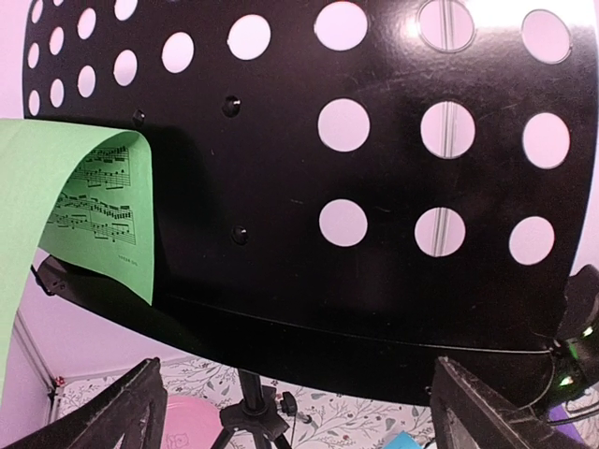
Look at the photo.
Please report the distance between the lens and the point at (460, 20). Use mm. 96 mm, roughly.
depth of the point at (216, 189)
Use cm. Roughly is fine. About 16 cm.
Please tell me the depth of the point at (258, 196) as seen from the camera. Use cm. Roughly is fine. About 15 cm.
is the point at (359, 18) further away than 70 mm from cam Yes
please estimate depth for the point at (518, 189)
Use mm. I'd say 108 mm.
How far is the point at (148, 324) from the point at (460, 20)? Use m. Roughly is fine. Straight line: 0.22 m.
